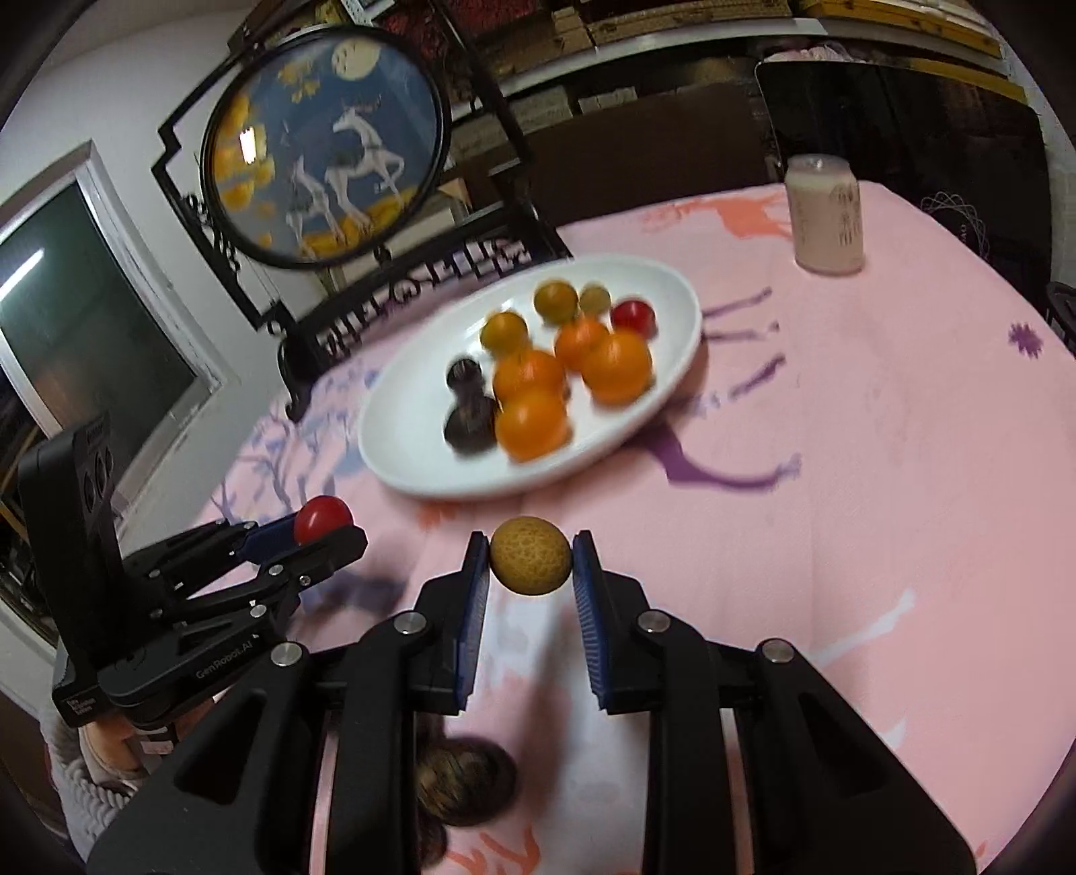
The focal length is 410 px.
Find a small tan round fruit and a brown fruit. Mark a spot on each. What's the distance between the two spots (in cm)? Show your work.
Small tan round fruit: pixel (530, 554), depth ≈ 11.7 cm
Brown fruit: pixel (465, 781), depth ≈ 10.8 cm
Difference in the image plane ≈ 9.1 cm
Depth difference = 11.7 - 10.8 = 0.9 cm
Distance = sqrt(difference in the image plane^2 + depth difference^2) = sqrt(9.1^2 + 0.9^2) = 9.1 cm
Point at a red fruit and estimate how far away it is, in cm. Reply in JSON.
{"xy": [323, 517], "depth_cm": 18.1}
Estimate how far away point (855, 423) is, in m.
0.161
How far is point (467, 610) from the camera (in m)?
0.084
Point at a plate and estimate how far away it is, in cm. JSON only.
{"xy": [404, 458], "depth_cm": 27.2}
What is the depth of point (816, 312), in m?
0.223
